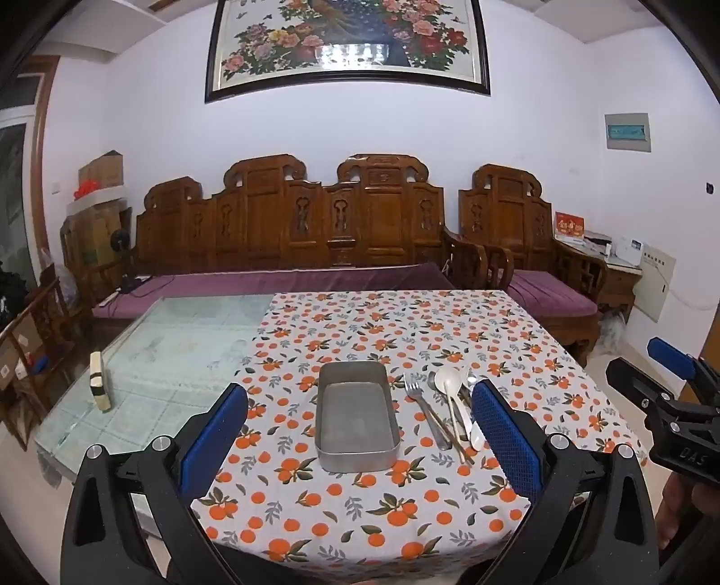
### Please tell me the depth of point (587,232) as seen from the camera.
145.0 cm

### For the log: distance between point (246,514) and point (201,467)?
33.3 cm

### Give me the range from the camera to the overlapping utensils at pixel (450,412).
45.8 cm

### By what amount is point (307,274) deeper than point (246,514)?
116.3 cm

### Along the viewing direction, how far away is point (201,467)?
6.6 cm

### Depth to point (407,200), please.
148.6 cm

### When you look at this photo, can you tell me which of the two, point (235,109) or point (429,425), is positioned farther away from the camera that took it?
Point (235,109)

